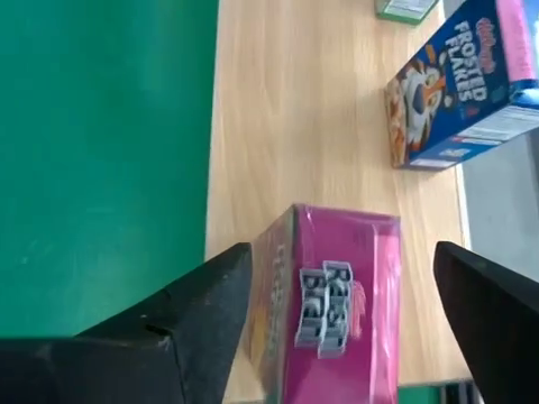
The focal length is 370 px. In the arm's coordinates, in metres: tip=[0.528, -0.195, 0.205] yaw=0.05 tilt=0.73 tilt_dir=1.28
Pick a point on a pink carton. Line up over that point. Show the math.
Pink carton: pixel (331, 303)
Where the gripper would land: (342, 267)
Error right in the picture ≈ -0.004 m
Error up in the picture ≈ -0.011 m
Picture right, in the arm's axes = (cos(yaw), sin(yaw)) = (cos(0.05), sin(0.05)) = (0.999, 0.050)
Picture up, in the arm's axes = (-sin(yaw), cos(yaw)) = (-0.050, 0.999)
Move = error right × picture right + error up × picture up = -0.004 × (0.999, 0.050) + (-0.011) × (-0.050, 0.999) = (-0.003, -0.011) m
Goal = tip + move = (0.528, -0.195) + (-0.003, -0.011) = (0.525, -0.206) m
Length of the move = √((-0.003)² + (-0.011)²) = 0.011 m
Already lined up (within 0.02 m)? 0.011 < 0.02, so yes
